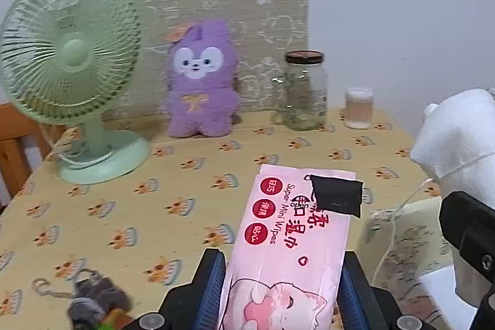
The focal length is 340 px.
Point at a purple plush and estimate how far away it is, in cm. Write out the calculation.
Pixel: (200, 86)
Edge pixels: (168, 80), (235, 77)
Apparent size = √((235 − 168)² + (80 − 77)²) = 67 px
Actual size ≈ 12.4 cm
Distance = focal length × actual size ÷ apparent size = 340 × 12.4 ÷ 67 = 62.9 cm
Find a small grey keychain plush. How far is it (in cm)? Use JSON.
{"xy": [92, 298], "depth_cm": 24.7}
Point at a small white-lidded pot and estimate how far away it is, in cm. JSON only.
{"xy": [360, 109], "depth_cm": 62.4}
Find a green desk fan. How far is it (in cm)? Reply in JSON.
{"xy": [70, 62], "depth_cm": 35.0}
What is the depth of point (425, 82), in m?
0.746
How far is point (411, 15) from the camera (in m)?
0.661
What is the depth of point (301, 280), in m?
0.108
